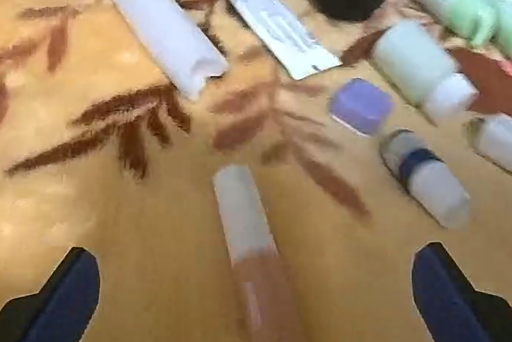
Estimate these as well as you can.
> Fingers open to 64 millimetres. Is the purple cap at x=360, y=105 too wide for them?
no
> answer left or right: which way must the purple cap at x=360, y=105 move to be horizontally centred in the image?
left
